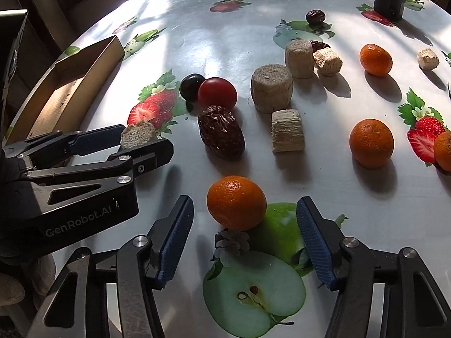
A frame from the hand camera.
For a loop over y counting up from 0 in top-left-origin pixel coordinates, which is reached first, the wrinkled brown date at 219,127 or the small orange at 236,201? Format: JSON

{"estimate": "the wrinkled brown date"}

Stretching a string straight from the camera to each, which of the red cherry tomato at 215,91 or the small orange at 236,201 needs more string? Format: JSON

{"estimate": "the red cherry tomato"}

If a grayscale depth render shows close things white and distant things black, which would be blacker, the small orange at 236,201 or the red cherry tomato at 215,91? Format: JSON

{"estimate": "the red cherry tomato"}

